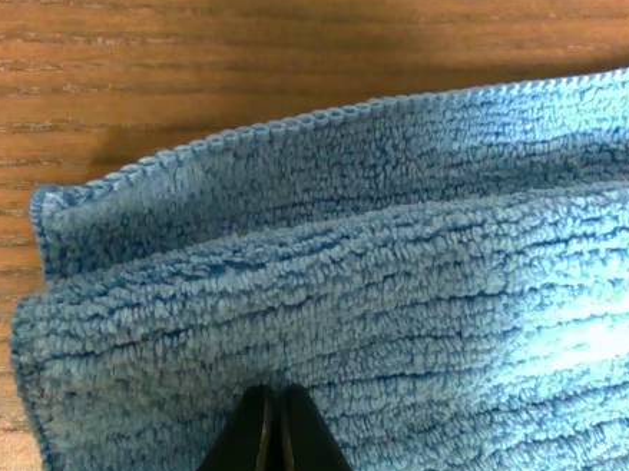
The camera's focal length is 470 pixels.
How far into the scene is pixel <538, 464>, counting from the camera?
~4.3 in
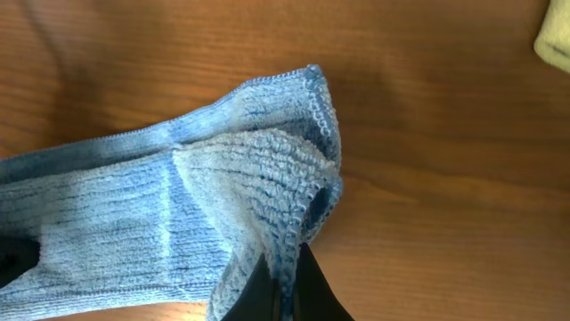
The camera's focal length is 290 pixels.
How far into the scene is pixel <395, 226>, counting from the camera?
~7.6 in
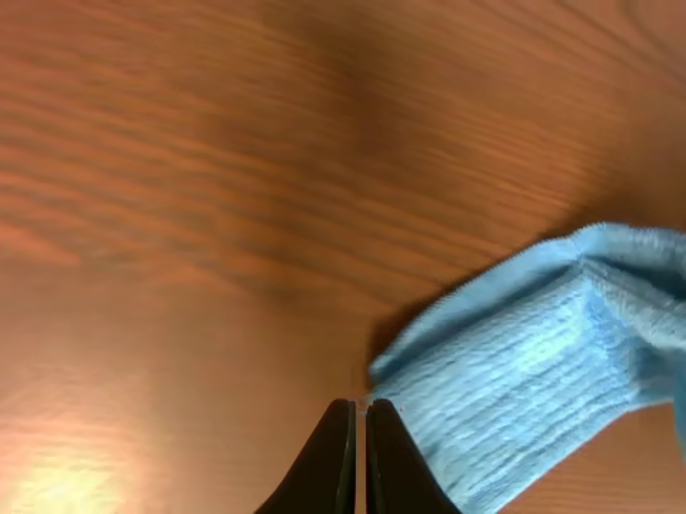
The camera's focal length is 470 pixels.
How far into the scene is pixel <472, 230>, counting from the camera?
~10.7 in
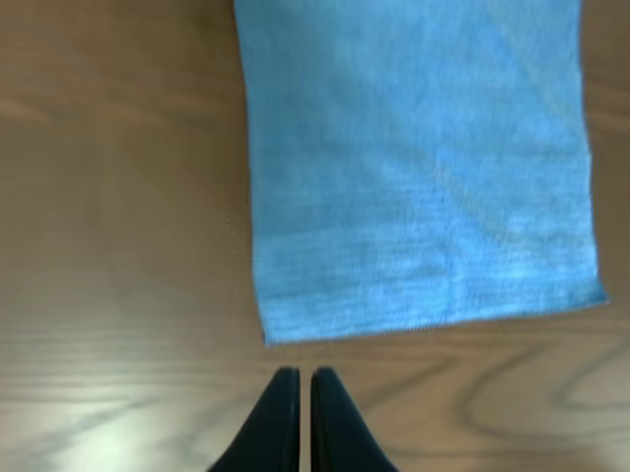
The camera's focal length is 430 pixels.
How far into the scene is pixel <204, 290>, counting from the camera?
~11.2 in
